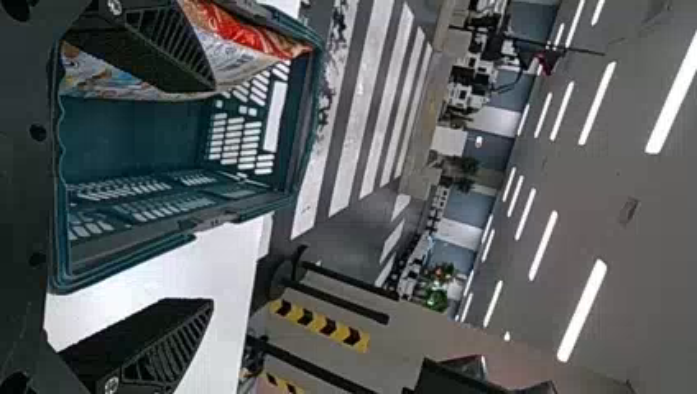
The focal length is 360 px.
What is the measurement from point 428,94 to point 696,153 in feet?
14.436

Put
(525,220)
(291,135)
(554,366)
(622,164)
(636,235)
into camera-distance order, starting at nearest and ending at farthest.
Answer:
(291,135) → (554,366) → (636,235) → (622,164) → (525,220)

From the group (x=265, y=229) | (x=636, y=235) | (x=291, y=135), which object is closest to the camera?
(x=291, y=135)

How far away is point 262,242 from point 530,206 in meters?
7.306

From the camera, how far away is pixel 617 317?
10.200 ft

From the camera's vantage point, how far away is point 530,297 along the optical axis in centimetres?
585.7

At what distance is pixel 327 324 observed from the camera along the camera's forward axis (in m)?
2.596

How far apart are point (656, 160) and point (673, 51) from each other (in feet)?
4.305

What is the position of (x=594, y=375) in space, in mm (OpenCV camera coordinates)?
(1879, 1380, 2702)

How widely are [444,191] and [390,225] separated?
9.121 metres

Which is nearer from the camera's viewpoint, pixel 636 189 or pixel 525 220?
pixel 636 189

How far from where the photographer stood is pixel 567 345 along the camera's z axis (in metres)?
3.842

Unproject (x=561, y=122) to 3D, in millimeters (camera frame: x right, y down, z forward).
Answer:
(4453, -1535, 7415)

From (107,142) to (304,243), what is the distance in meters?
2.784

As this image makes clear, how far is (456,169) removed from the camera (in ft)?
50.117

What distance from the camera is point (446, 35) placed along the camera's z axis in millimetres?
6012

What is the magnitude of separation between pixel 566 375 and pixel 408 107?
12.950 feet

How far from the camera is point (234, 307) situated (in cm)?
71.3

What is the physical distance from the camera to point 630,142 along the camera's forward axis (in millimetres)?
3935

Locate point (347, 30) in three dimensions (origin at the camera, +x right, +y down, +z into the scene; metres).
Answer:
(-0.007, -1.225, 2.630)

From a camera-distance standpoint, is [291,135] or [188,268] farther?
[188,268]

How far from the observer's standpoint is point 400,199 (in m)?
7.426

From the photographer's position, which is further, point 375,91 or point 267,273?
point 375,91
